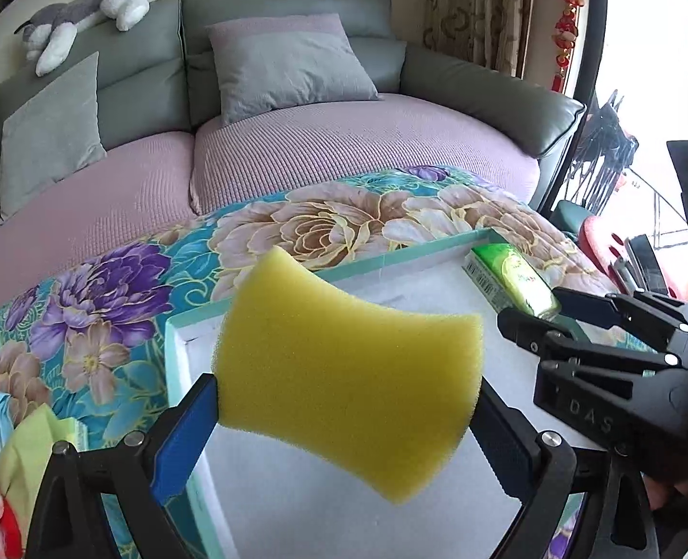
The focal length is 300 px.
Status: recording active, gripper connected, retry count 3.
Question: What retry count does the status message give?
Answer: The retry count is 3.

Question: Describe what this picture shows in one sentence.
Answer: A gripper holds a yellow sponge above a shallow tray on a flower-patterned tablecloth, with a sofa in the background.

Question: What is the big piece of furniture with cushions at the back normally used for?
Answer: It is normally used for sitting or lounging on.

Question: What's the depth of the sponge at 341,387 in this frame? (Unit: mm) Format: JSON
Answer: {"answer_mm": 93}

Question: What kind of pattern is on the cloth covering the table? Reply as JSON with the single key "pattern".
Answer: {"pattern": "floral"}

